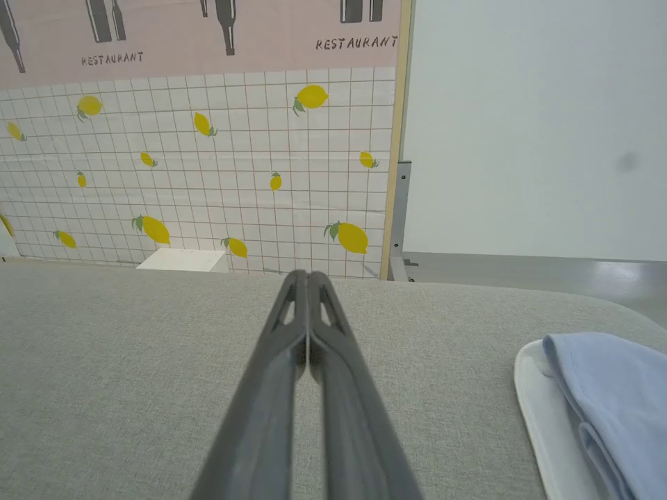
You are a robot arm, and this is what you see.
> please estimate depth for the surface at [588, 139]
96.3 cm
> Given 50 cm, is the surface at [547, 377] nearer the camera than that? (Y/N)
Y
> What is the distance between the camera and the surface at [124, 342]?
31.8 cm
> what is distance of the surface at [517, 121] to the camera
95.7 cm
> Depth reading at the surface at [472, 187]?
104.4 cm
> Find the real distance, not the image one, between the surface at [517, 121] and the surface at [124, 342].
103.8 cm
